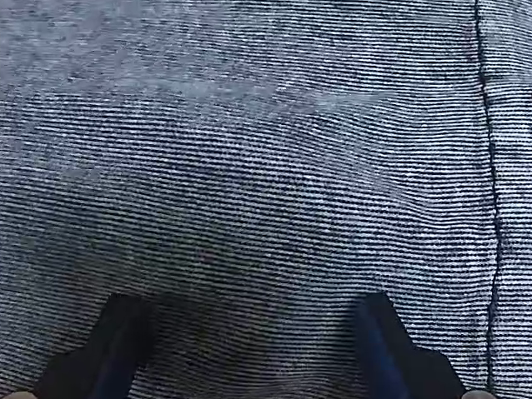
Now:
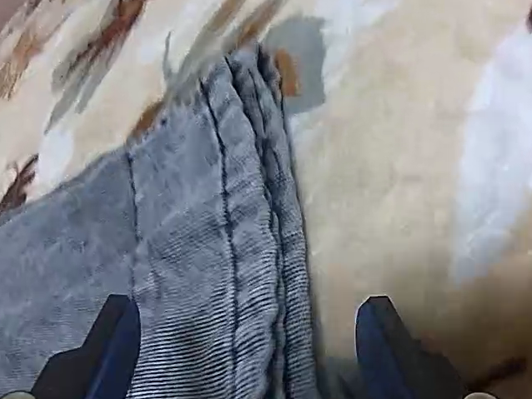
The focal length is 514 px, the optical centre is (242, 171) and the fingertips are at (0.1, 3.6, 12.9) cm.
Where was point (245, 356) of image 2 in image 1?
out of view
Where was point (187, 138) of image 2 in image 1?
out of view
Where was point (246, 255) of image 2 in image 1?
out of view
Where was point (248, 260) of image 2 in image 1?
out of view
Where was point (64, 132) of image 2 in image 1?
out of view
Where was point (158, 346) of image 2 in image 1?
out of view
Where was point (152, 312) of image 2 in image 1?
[529, 176]
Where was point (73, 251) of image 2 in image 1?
[317, 40]
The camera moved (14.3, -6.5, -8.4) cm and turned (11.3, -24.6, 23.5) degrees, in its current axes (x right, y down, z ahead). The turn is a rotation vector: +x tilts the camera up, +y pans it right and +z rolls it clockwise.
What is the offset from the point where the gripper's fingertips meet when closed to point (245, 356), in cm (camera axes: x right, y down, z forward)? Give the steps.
Match in image 1: out of view, so can't triangulate
Estimated depth ~ 12.5 cm
Right of the camera ~ 0.1 cm
Down from the camera ~ 4.7 cm
Offset = (right, down, depth) - fingertips = (0.1, 4.7, 12.5) - (0.1, 3.6, 12.9) = (0.0, 1.1, -0.4) cm
Would closing now pinch that exact spot? yes
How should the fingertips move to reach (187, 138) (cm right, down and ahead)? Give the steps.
Match in image 1: out of view, so can't triangulate
Estimated depth ~ 17.9 cm
Right of the camera = (x - centre x) * depth / focal length = (187 - 242) * 17.9 / 514 = -1.9 cm
Down from the camera = (y - centre y) * depth / focal length = (138 - 171) * 17.9 / 514 = -1.1 cm
Offset = (right, down, depth) - fingertips = (-1.9, -1.1, 17.9) - (0.1, 3.6, 12.9) = (-2.0, -4.7, 5.0) cm
Would closing now pinch that exact spot? no
